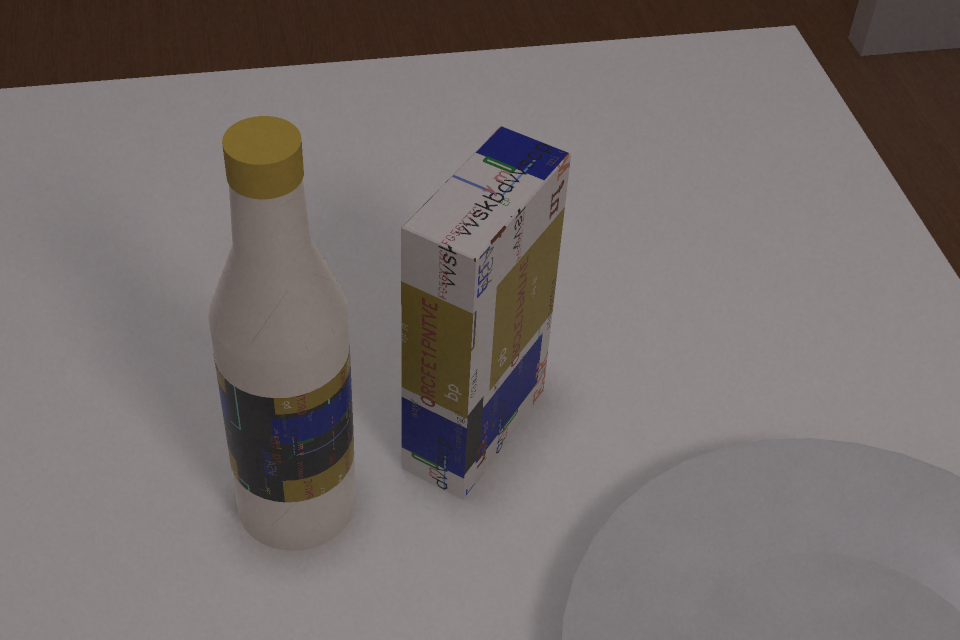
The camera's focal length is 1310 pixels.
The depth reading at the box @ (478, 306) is 572 millimetres.
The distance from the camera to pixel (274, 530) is 632 millimetres.
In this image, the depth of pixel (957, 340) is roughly 764 millimetres.
